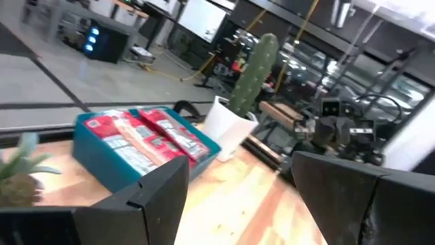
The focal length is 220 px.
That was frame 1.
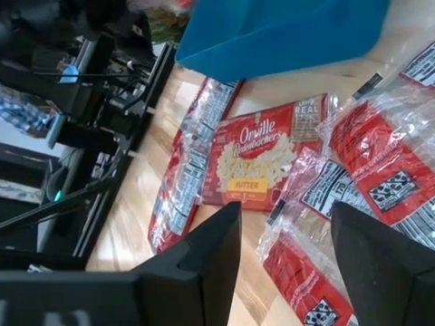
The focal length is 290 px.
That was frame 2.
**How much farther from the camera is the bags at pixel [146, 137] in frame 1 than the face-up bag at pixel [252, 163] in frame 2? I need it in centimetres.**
13.3 cm.

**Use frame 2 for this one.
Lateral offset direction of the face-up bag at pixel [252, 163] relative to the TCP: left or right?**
Left.

